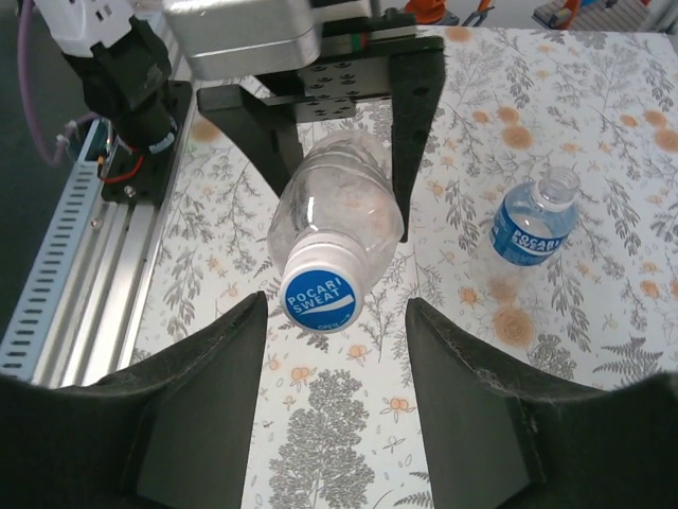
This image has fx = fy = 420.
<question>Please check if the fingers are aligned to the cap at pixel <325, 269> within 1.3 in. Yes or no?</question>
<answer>yes</answer>
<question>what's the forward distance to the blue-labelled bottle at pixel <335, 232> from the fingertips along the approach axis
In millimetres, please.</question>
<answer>Something like 24 mm.</answer>
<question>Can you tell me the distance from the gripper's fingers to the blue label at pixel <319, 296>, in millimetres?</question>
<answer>It measures 10 mm.</answer>
